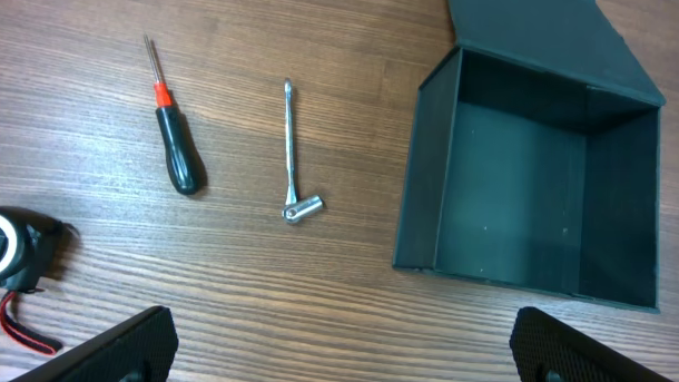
* **which nearer pixel (549,324) or pixel (632,191):** pixel (549,324)
* **straight-line distance the small socket wrench located at (291,150) to pixel (632,191) (cm):** 30.8
* **depth of the red-and-black screwdriver located at (173,135) (cm):** 29.7
* **depth to the small socket wrench located at (291,150) (cm):** 32.1
* **the red-and-black screwdriver located at (173,135) to pixel (417,323) dist (cm):** 26.5
* **depth at pixel (484,240) (cm):** 34.4
* **estimated depth of pixel (298,108) (cm):** 33.7
* **pixel (218,235) depth (cm):** 30.6
